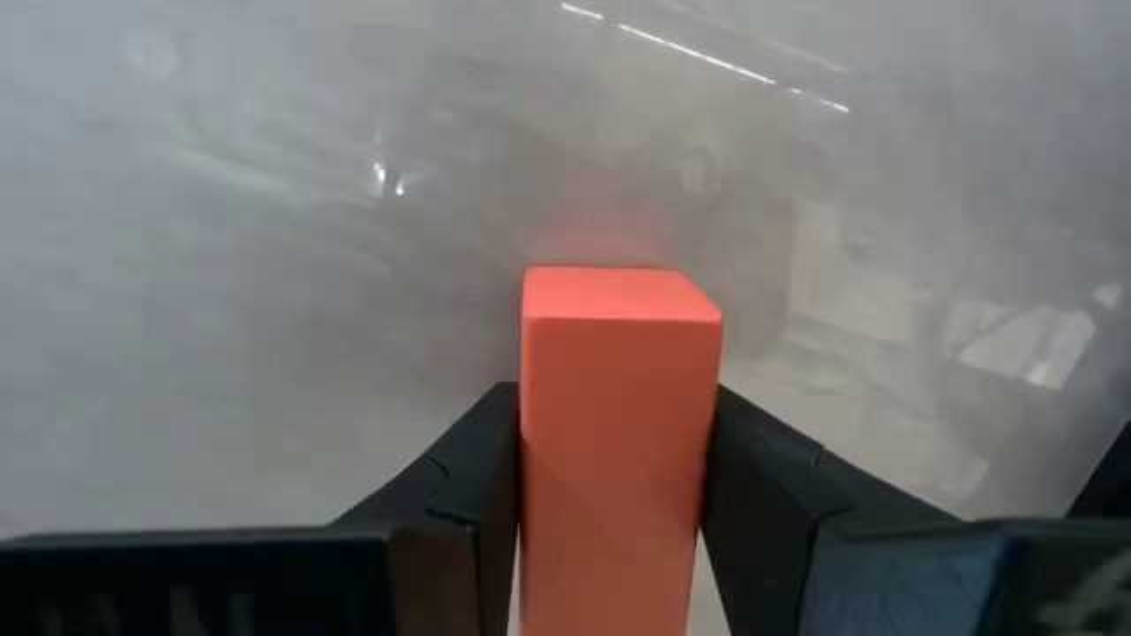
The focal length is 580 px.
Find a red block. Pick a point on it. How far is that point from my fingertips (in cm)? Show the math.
Where the fingertips would meet: at (618, 411), depth ≈ 10.9 cm
Red block: at (622, 325), depth ≈ 8.1 cm
Forward = object depth − fingertip depth = 8.1 − 10.9 = -2.8 cm
Right of the fingertips ≈ -0.2 cm
Down from the fingertips ≈ -1.7 cm
Straight-line distance = √(forward² + right² + down²) = √((-2.8)² + (-0.2)² + (-1.7)²) = 3.3 cm
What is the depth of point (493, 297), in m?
0.106
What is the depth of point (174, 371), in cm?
10.9
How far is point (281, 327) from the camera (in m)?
0.107
